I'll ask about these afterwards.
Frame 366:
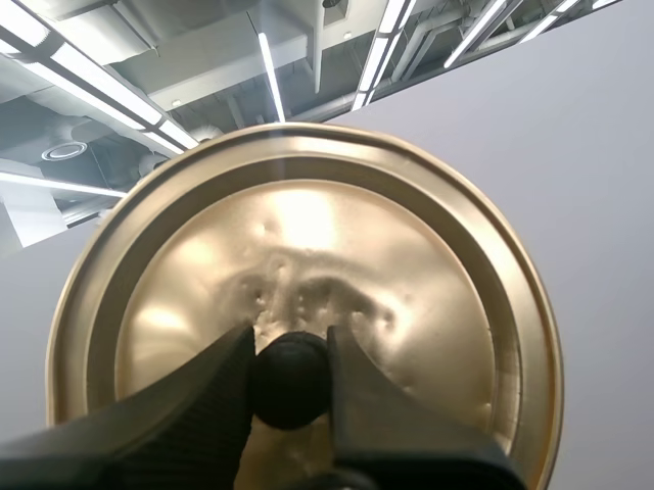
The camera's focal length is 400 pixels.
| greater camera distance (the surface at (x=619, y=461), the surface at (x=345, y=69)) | the surface at (x=345, y=69) |
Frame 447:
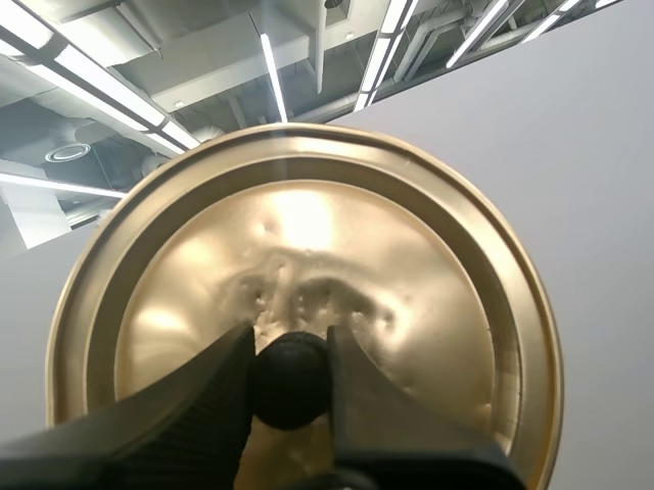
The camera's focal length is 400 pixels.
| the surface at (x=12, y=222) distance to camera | 2.3 meters |
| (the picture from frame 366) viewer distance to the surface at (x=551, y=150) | 0.4 meters |
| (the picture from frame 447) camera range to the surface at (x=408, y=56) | 3.6 meters |
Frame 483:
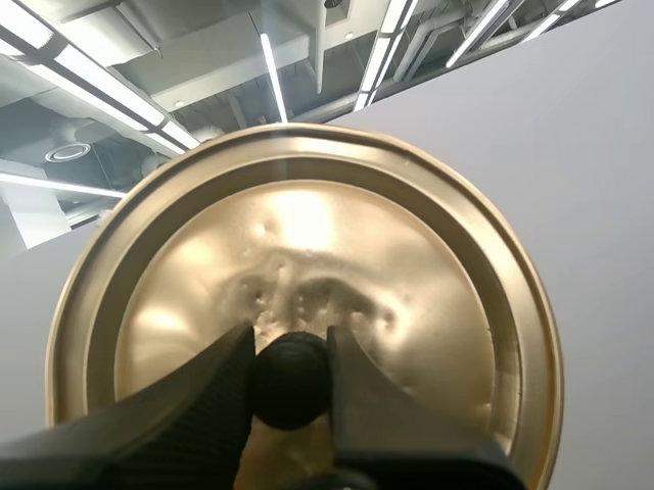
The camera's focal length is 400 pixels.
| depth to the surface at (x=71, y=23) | 1.8 meters |
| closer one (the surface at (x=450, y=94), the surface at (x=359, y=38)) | the surface at (x=450, y=94) |
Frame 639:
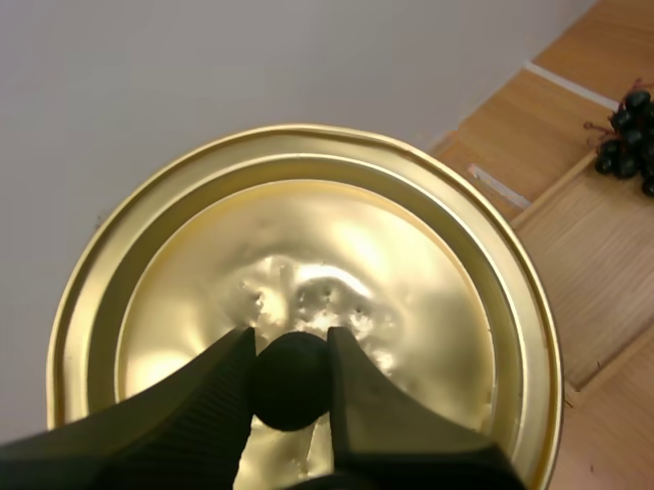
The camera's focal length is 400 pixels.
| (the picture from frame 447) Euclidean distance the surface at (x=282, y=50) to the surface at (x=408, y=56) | 1.4 meters |
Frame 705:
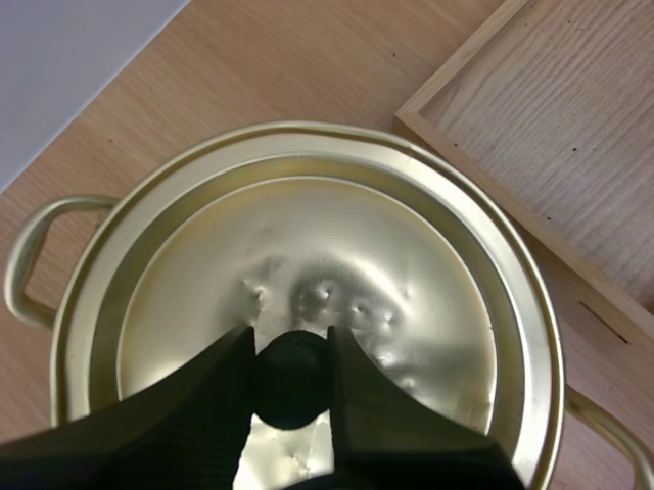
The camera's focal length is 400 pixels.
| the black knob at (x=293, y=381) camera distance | 0.1 meters |
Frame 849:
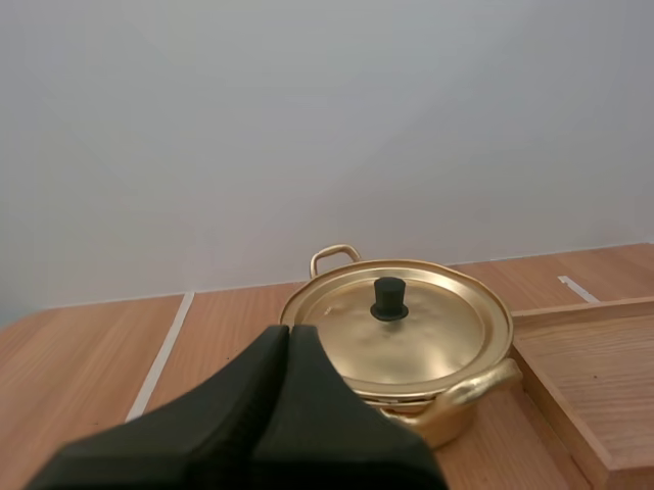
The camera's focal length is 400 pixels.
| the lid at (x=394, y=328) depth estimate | 0.3 meters |
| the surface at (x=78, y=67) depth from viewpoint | 0.4 meters |
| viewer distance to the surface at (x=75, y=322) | 0.5 meters |
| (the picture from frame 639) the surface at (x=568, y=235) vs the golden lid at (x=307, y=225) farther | the surface at (x=568, y=235) |
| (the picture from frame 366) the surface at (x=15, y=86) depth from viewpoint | 1.9 meters |
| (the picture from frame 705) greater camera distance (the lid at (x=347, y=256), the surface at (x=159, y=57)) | the surface at (x=159, y=57) |
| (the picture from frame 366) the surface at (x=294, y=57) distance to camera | 2.9 meters |
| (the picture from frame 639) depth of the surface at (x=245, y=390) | 0.1 meters |
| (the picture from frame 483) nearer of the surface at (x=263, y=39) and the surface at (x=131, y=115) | the surface at (x=131, y=115) |
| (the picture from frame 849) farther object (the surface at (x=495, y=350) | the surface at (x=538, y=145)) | the surface at (x=538, y=145) |
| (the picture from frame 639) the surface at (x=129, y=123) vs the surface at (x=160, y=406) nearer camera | the surface at (x=160, y=406) |
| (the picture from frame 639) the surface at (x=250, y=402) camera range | 0.1 meters |
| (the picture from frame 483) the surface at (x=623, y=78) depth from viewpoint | 0.5 meters |
